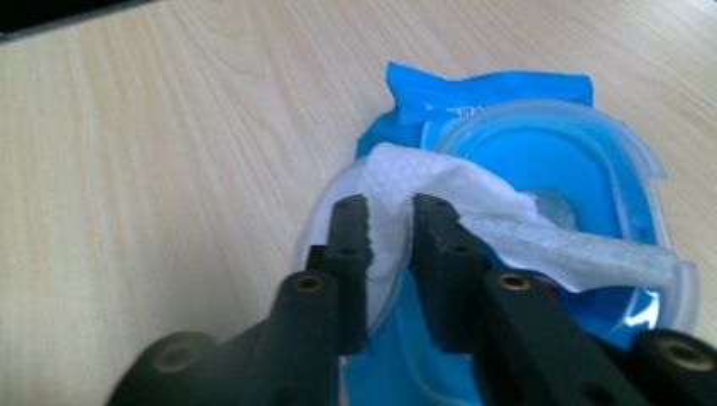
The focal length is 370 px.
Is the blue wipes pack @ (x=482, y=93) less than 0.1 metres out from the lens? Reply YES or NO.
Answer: NO
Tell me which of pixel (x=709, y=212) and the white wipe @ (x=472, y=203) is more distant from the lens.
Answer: Pixel (x=709, y=212)
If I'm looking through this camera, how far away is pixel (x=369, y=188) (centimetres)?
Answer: 10.5 centimetres
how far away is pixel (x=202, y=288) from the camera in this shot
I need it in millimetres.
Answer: 183 millimetres
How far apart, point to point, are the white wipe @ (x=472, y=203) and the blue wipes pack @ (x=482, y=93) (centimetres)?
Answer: 10.8 centimetres
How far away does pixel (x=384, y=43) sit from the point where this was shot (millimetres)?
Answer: 263 millimetres
